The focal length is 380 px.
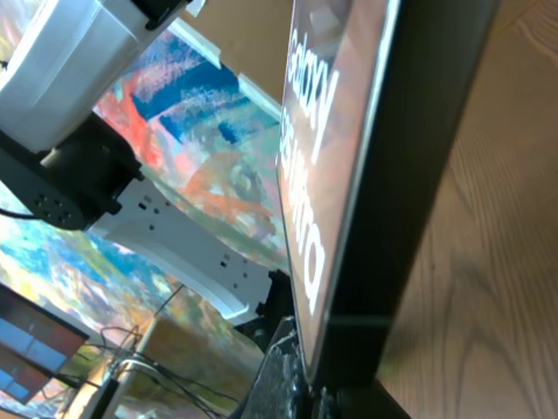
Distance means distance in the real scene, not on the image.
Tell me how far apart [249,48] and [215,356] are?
1386 millimetres

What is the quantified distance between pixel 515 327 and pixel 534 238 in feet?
0.34

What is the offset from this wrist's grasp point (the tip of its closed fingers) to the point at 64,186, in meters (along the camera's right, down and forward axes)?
(-0.201, -0.055, 0.261)

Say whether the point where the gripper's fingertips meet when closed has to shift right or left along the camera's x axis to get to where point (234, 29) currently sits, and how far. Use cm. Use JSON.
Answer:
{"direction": "left", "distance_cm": 10.1}

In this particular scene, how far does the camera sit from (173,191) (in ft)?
3.79

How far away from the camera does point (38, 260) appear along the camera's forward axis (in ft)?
5.08

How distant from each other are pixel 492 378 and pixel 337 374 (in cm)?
35.7

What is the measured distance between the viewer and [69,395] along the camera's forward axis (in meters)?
2.08

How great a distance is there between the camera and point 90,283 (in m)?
1.58

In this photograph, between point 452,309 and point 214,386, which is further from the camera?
point 214,386

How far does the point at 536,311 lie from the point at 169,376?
56.37 inches

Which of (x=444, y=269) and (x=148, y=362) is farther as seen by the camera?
(x=148, y=362)

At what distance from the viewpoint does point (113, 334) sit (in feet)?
5.59

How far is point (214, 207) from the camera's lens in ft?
3.85

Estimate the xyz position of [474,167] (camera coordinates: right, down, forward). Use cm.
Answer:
(28.9, -6.3, 53.6)

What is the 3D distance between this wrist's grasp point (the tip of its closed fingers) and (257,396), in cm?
3.5

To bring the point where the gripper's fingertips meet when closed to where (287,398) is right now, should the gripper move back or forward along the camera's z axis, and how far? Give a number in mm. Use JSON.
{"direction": "back", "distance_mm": 36}

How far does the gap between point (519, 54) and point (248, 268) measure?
1.900ft

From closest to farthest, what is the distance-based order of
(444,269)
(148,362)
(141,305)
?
1. (444,269)
2. (148,362)
3. (141,305)

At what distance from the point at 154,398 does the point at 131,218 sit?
4.802ft

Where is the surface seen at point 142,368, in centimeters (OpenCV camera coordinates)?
(-49.7, 58.0, 140.9)

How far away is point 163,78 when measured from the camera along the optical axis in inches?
36.52

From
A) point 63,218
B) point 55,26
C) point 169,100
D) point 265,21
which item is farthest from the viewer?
point 169,100

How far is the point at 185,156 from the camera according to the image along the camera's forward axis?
3.496ft

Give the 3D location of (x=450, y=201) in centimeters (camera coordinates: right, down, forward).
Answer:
(25.2, -1.1, 53.7)

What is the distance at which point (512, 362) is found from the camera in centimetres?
33.1

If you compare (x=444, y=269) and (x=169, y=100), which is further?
(x=169, y=100)
